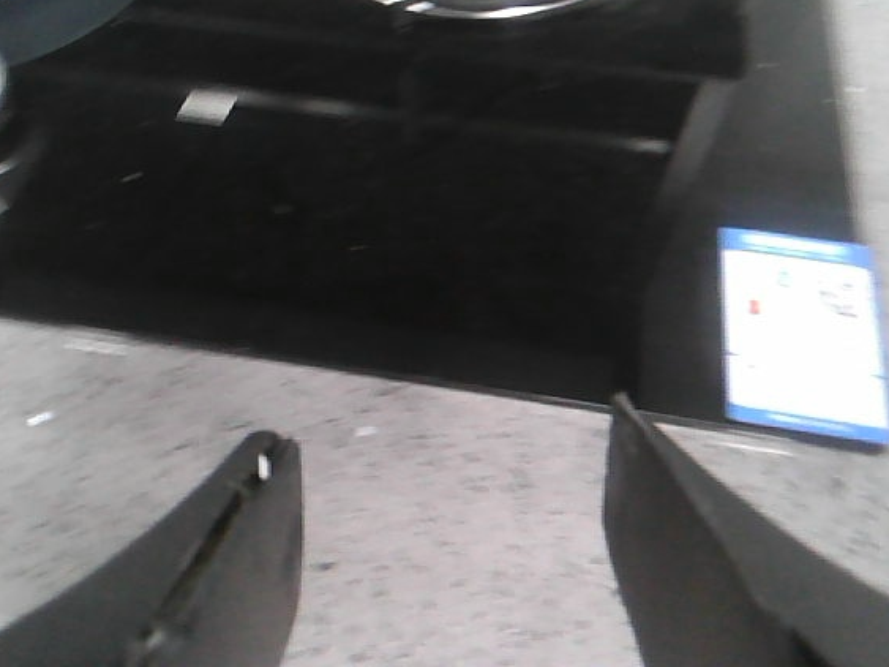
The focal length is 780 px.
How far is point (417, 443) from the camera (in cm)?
23.3
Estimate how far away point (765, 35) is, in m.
0.305
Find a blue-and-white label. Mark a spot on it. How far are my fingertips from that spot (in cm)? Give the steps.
Where the fingertips would meet: at (453, 483), depth ≈ 11.7 cm
Blue-and-white label: at (806, 326), depth ≈ 24.4 cm
Forward = object depth − fingertip depth = 24.4 − 11.7 = 12.7 cm
Right of the fingertips ≈ 11.3 cm
Down from the fingertips ≈ -1.4 cm
Distance = √(forward² + right² + down²) = √(12.7² + 11.3² + (-1.4)²) = 17.1 cm
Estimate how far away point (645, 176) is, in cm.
27.2
